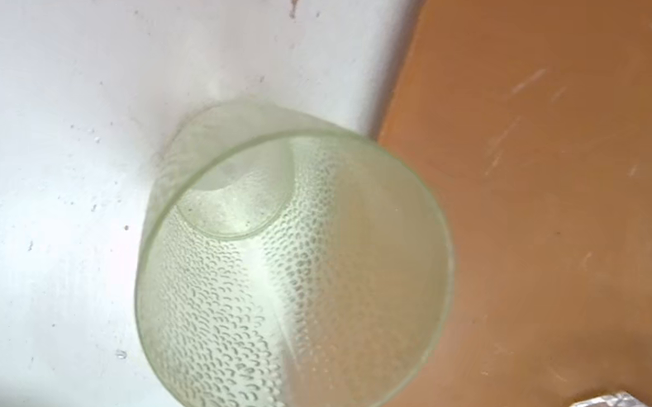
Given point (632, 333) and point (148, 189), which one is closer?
point (148, 189)

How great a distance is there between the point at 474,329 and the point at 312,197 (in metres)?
0.106

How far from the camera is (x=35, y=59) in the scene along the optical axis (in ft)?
0.665

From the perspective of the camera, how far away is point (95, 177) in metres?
0.222

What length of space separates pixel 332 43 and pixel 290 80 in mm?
21

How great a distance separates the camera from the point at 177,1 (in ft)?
0.705

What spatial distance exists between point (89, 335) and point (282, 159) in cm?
11.8

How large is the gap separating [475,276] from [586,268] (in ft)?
0.172

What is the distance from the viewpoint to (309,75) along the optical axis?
0.239 m

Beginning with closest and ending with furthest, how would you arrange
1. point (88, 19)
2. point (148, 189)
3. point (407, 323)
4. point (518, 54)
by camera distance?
1. point (407, 323)
2. point (88, 19)
3. point (148, 189)
4. point (518, 54)

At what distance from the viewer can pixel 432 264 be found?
15.1cm

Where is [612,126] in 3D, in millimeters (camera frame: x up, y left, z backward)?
(28, -114, -282)

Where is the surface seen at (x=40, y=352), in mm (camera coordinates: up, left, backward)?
(-66, 134, -236)

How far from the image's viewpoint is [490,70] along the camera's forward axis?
0.847ft

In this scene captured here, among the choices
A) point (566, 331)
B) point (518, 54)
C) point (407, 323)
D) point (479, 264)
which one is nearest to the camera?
point (407, 323)

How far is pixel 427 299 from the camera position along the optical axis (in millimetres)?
155

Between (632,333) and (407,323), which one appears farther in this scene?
(632,333)

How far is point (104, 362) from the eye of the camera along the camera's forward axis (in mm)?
248

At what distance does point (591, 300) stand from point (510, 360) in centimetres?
4.4

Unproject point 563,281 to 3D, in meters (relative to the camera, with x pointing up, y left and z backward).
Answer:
(-0.036, -0.105, -0.301)

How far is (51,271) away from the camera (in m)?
0.227

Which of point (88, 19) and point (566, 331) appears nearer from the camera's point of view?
point (88, 19)

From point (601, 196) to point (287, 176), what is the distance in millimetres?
141
